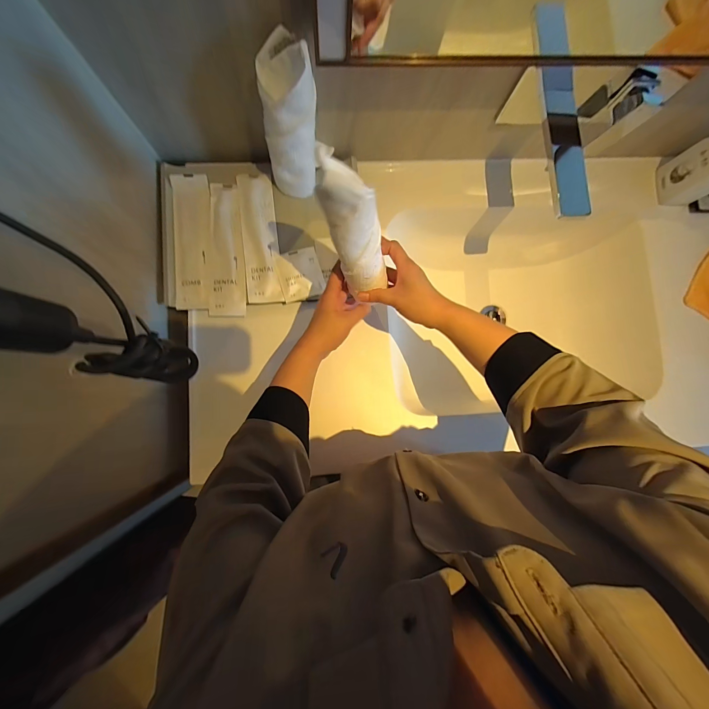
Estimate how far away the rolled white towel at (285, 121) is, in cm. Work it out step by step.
Endpoints: (277, 26), (304, 198)
Physical size ~ 24.3 cm
Size in pixels = sqrt((304 - 277)**2 + (198 - 26)**2) = 174 px
Focal length ~ 320 px
Depth = focal length * physical size / size in pixels = 320 * 24.3 / 174 = 44.7 cm
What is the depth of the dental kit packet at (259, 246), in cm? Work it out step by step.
Endpoints: (253, 175), (266, 303)
Physical size ~ 21.7 cm
Size in pixels = sqrt((266 - 253)**2 + (303 - 175)**2) = 129 px
Depth = focal length * physical size / size in pixels = 320 * 21.7 / 129 = 53.8 cm
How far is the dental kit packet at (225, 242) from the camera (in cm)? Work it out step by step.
Endpoints: (227, 186), (227, 317)
Physical size ~ 21.6 cm
Size in pixels = 317 - 186 = 131 px
Depth = focal length * physical size / size in pixels = 320 * 21.6 / 131 = 52.8 cm
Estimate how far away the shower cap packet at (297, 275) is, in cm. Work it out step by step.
Endpoints: (299, 249), (313, 299)
Physical size ~ 8.8 cm
Size in pixels = sqrt((313 - 299)**2 + (299 - 249)**2) = 52 px
Depth = focal length * physical size / size in pixels = 320 * 8.8 / 52 = 54.2 cm
